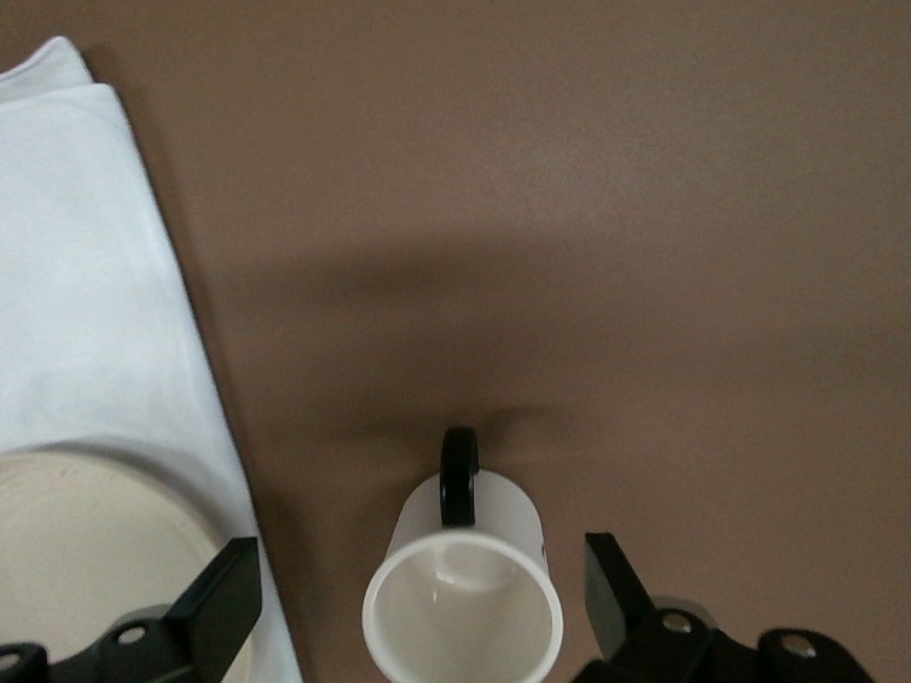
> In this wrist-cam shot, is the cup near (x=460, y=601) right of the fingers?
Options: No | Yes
Yes
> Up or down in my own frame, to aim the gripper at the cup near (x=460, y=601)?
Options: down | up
down
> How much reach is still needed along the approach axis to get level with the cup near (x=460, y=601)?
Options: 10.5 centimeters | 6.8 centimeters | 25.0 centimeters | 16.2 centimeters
16.2 centimeters
